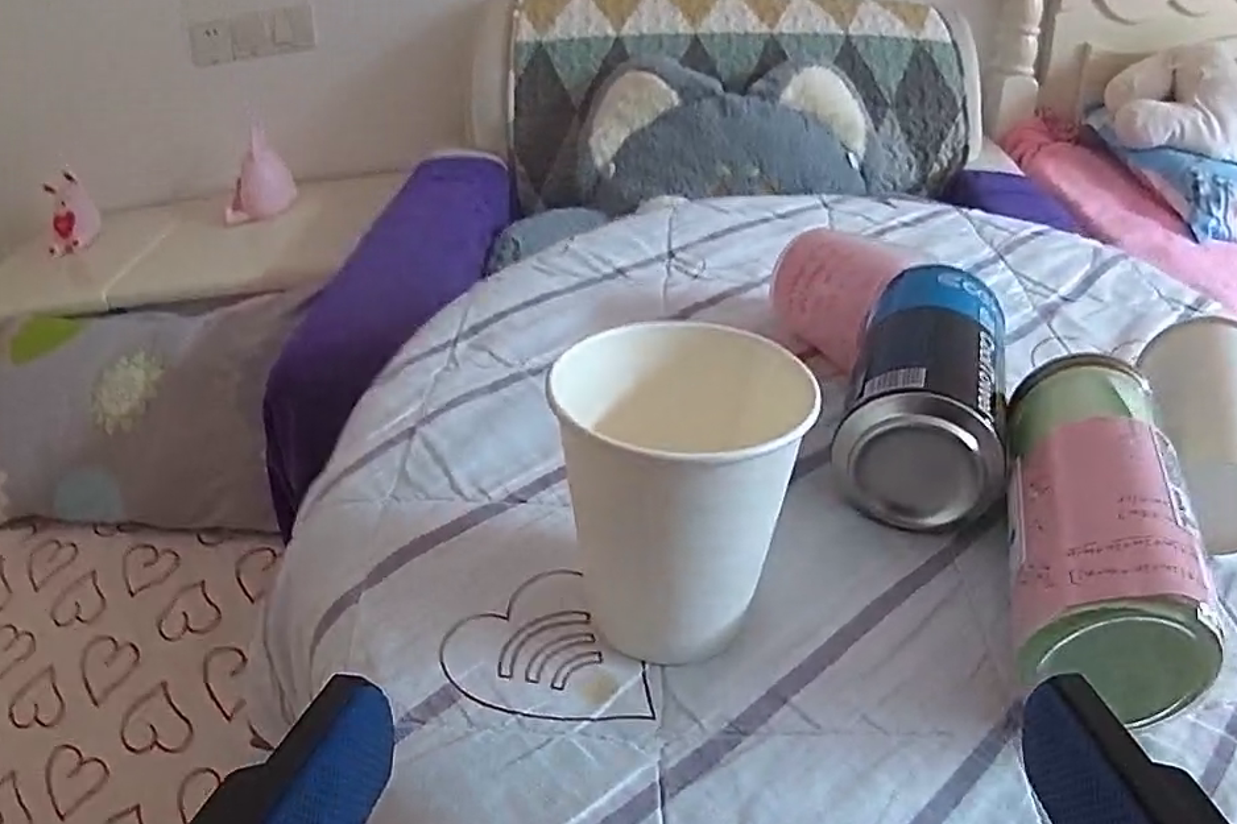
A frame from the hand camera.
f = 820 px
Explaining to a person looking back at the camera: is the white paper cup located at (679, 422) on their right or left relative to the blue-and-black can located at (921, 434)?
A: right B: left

A

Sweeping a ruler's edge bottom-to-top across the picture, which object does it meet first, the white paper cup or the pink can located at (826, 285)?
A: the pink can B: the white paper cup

B

